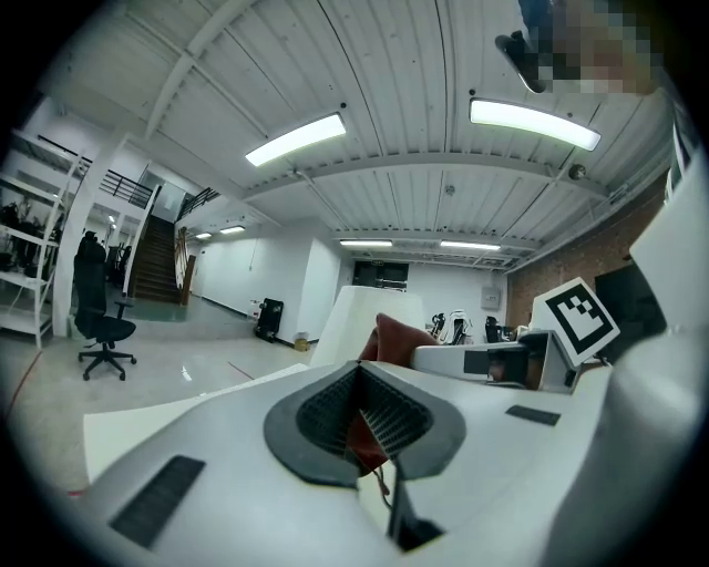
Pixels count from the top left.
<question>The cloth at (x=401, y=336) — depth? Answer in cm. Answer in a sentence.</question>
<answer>From where the picture was taken, the cloth at (x=401, y=336) is about 16.7 centimetres away.</answer>
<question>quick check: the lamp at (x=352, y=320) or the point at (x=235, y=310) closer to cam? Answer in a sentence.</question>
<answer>Between the point at (x=235, y=310) and the lamp at (x=352, y=320), the nearer to the camera turns out to be the lamp at (x=352, y=320).</answer>
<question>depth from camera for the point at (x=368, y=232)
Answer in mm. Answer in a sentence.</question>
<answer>The camera is separated from the point at (x=368, y=232) by 3824 millimetres.</answer>
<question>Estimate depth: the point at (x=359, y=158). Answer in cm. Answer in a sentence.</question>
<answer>The distance between the lens and the point at (x=359, y=158) is 184.7 centimetres.</answer>
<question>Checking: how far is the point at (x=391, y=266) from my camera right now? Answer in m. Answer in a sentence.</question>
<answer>The distance from the camera to the point at (x=391, y=266) is 5.058 metres.</answer>
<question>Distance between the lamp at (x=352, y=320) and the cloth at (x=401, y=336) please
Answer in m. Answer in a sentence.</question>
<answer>The Euclidean distance from the lamp at (x=352, y=320) to the cloth at (x=401, y=336) measures 0.074 metres.</answer>
